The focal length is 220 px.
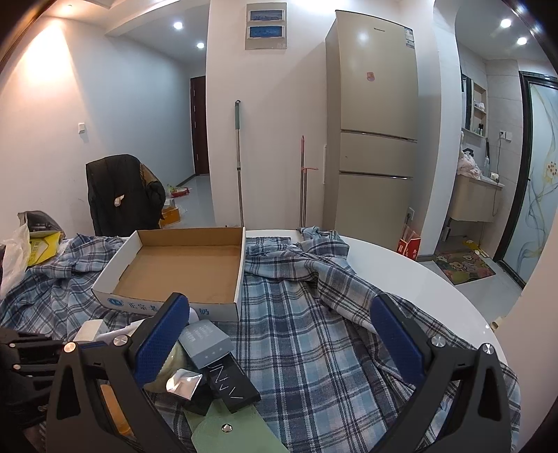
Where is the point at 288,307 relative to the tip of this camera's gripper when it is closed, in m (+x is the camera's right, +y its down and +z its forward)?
(0.014, 0.067, 0.154)

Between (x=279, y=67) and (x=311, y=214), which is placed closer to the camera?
(x=279, y=67)

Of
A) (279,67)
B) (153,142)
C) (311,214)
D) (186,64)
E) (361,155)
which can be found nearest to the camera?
(361,155)

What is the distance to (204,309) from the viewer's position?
0.244m

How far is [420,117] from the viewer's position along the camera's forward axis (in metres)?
1.218

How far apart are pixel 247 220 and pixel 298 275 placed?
157.2cm

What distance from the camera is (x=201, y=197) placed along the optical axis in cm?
298.6

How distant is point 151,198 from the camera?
1329 millimetres

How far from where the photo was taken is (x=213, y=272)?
346 mm

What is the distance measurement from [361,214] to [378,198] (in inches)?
6.12

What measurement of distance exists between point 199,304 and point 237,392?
0.118 metres

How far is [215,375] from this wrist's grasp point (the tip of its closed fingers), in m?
0.131

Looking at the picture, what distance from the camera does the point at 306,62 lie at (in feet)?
4.100

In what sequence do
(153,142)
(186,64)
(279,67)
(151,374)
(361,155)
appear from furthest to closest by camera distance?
1. (186,64)
2. (153,142)
3. (279,67)
4. (361,155)
5. (151,374)

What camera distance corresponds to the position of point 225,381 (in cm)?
16.7

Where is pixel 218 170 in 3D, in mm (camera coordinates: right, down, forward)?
(-484, -512, 1659)

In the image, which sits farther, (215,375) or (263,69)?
(263,69)

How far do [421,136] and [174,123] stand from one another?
12.048 feet

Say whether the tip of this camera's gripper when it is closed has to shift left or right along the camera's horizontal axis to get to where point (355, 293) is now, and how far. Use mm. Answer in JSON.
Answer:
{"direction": "right", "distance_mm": 97}

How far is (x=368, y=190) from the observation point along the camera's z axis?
1229 mm

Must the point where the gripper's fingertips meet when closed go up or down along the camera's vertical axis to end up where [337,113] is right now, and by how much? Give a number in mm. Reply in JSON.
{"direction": "up", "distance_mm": 757}

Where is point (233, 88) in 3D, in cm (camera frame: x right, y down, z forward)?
(-34.1, -111.5, 136.3)

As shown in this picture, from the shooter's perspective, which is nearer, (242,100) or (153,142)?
(242,100)

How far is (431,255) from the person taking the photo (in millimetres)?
1542

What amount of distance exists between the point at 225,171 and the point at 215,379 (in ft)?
5.476

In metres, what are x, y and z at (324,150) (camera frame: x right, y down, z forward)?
(0.365, -0.647, 1.571)

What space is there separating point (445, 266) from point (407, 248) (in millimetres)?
541
